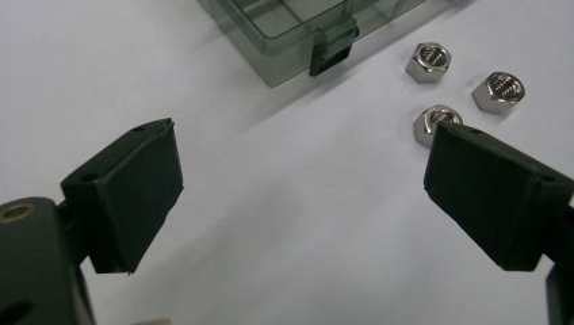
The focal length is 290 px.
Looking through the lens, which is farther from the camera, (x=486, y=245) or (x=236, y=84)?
(x=236, y=84)

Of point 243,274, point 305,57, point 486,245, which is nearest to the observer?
point 486,245

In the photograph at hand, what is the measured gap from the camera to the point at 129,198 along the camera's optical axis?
7.0 cm

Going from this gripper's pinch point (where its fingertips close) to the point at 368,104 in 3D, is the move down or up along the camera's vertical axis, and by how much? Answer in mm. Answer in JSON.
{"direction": "up", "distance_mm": 29}

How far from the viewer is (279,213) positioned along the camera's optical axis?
0.145 metres

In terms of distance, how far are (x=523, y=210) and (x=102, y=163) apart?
0.313 ft

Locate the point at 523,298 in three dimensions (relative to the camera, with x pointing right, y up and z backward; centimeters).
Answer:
(10.8, -6.2, -13.4)

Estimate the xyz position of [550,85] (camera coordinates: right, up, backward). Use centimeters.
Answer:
(16.1, 4.7, -17.9)

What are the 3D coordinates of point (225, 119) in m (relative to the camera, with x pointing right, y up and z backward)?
(-0.034, 0.024, -0.163)

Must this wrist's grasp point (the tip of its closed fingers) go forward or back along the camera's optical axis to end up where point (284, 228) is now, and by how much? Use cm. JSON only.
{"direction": "forward", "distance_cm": 3.4}

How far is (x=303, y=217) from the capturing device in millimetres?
144

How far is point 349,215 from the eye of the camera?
0.476 feet

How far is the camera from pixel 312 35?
0.145 metres

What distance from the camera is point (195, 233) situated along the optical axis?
5.49 inches

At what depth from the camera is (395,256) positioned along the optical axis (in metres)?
0.139

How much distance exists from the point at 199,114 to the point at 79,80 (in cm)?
7.5

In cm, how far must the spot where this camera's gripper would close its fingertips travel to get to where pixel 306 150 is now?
5.0

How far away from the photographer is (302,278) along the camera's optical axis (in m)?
0.134

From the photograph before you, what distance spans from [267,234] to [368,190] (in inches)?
2.21

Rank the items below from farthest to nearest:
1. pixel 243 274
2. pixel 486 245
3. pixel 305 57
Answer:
pixel 305 57
pixel 243 274
pixel 486 245

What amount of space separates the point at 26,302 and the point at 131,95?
0.146 metres

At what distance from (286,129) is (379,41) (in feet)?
0.287

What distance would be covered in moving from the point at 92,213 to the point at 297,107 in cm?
12.2

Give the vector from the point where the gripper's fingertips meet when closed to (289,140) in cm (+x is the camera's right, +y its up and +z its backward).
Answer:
(-0.4, 0.8, -5.2)

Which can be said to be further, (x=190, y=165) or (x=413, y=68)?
(x=413, y=68)

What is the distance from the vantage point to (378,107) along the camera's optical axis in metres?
0.169

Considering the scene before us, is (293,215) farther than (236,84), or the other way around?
(236,84)
